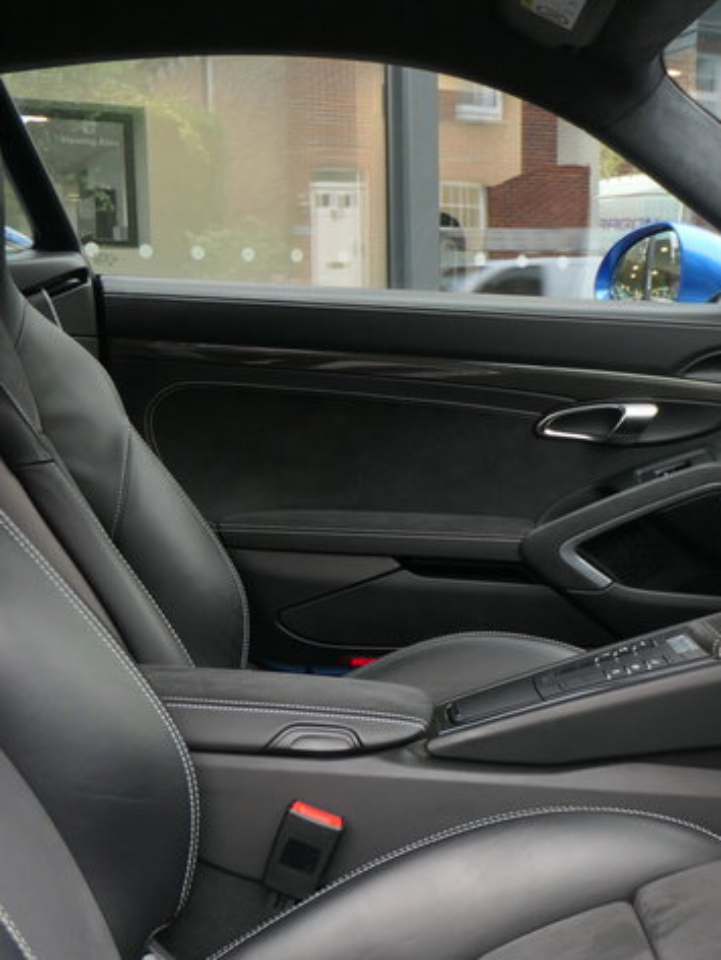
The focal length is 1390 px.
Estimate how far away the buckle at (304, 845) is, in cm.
115.8
